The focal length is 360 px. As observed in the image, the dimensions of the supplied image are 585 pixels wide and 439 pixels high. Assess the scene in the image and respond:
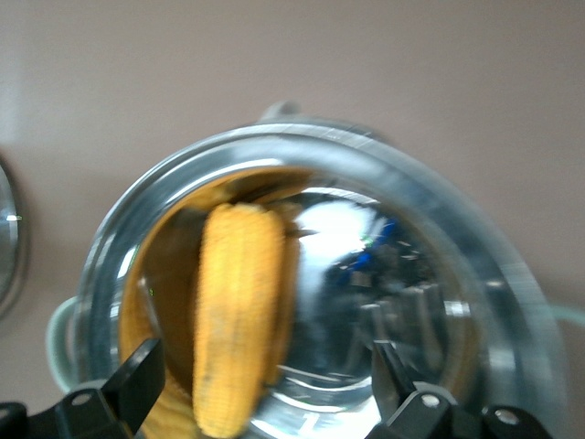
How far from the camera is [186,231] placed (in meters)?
0.21

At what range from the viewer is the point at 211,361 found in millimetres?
206

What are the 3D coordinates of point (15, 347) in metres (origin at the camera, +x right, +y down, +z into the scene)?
(-0.316, 0.144, 0.397)

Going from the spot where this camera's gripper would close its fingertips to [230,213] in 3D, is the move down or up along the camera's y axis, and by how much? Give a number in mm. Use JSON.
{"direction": "up", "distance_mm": 64}

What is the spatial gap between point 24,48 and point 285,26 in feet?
0.96

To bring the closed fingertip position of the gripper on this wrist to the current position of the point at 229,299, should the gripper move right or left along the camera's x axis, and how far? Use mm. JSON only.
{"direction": "left", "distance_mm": 26}

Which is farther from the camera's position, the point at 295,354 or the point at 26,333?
the point at 26,333

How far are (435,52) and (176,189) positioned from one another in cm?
21.6

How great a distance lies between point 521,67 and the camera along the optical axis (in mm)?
247

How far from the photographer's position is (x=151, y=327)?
219 mm

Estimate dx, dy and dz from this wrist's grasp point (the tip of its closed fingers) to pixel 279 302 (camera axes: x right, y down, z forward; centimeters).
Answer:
(0.0, -0.6, 7.1)

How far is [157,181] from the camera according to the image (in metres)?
0.17

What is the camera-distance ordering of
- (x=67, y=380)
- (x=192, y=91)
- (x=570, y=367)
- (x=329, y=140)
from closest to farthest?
(x=329, y=140)
(x=67, y=380)
(x=570, y=367)
(x=192, y=91)

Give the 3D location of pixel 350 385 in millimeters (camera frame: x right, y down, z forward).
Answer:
(39, 115, 246)

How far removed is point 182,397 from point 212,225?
0.365 ft

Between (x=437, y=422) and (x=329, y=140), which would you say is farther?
(x=329, y=140)

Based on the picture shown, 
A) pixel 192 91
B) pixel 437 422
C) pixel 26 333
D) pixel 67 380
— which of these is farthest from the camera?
pixel 26 333

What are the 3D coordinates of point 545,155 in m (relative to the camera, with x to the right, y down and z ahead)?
(0.176, -0.046, 0.246)

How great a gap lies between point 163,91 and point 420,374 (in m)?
0.32

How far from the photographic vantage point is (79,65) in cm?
35.3

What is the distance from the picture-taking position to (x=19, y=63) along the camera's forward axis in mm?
377

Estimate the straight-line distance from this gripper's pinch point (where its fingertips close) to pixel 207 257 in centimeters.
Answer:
6.8

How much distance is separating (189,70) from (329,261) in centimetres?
21.6

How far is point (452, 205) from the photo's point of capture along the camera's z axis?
0.456 feet

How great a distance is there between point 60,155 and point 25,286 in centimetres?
15.4

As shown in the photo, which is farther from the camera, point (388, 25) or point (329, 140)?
point (388, 25)

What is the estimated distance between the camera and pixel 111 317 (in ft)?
0.63
